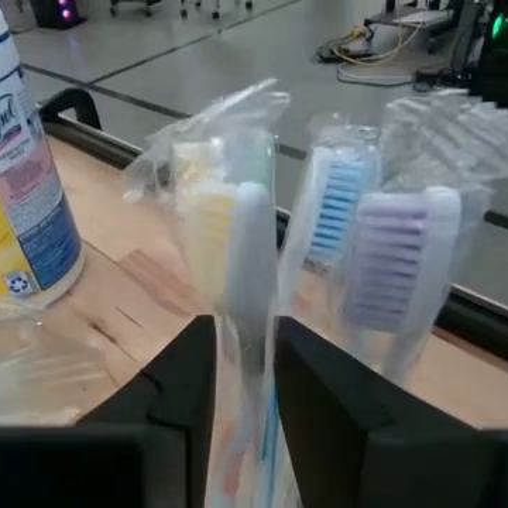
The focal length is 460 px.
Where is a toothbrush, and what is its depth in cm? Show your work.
Location: (395, 268)
Opposite edges: (345, 266), (443, 290)
Span in pixels = √((443 − 345)² + (290 − 266)²) = 101 px
Real span ≈ 1.8 cm
Depth = focal length × real span / span in pixels = 460 × 1.8 / 101 = 8.2 cm
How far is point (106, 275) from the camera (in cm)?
36.7
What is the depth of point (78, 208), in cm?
45.1
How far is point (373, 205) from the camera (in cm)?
8.1
